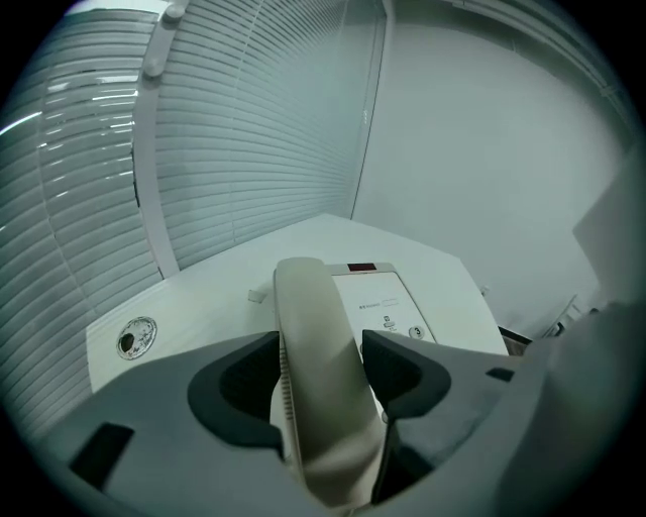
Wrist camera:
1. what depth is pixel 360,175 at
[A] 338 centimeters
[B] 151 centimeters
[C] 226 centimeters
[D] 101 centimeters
D
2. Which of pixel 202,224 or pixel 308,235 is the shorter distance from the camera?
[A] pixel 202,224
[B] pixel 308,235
A
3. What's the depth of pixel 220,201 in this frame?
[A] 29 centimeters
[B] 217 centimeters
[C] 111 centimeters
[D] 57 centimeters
A
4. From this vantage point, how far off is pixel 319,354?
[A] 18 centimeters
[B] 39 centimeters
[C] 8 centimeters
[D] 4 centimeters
C
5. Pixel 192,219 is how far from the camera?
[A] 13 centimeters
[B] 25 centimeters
B
